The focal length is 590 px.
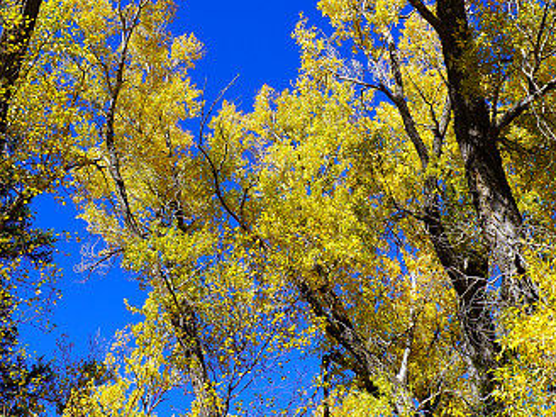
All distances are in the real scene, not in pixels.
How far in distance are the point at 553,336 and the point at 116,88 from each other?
27.0 feet

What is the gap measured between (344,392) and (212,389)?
3.10 metres

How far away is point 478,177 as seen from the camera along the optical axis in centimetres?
679

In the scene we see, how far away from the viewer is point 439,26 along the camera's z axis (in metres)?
6.60

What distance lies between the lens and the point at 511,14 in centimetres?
696

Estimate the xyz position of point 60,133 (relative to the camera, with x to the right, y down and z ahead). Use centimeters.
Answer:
(-272, -98, 738)

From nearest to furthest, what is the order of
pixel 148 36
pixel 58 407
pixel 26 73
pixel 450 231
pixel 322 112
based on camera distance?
pixel 58 407
pixel 26 73
pixel 450 231
pixel 322 112
pixel 148 36

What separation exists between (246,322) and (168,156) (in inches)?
188

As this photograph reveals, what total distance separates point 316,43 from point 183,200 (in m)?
4.15

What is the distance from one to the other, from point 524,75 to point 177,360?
5.87m

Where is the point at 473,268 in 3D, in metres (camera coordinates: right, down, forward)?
(2.32, 0.67, 7.10)

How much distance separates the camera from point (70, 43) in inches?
256

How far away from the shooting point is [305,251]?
30.3 ft

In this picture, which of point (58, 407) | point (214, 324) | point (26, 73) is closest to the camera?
point (58, 407)

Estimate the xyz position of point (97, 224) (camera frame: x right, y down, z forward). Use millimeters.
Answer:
(-3622, 259, 12080)

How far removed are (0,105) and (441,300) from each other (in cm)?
756

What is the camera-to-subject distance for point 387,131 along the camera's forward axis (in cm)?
997

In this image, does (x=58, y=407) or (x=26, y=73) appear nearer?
(x=58, y=407)

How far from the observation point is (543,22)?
246 inches

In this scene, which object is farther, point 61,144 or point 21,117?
point 61,144

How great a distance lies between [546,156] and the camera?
8.17 m

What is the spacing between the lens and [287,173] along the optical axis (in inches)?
411
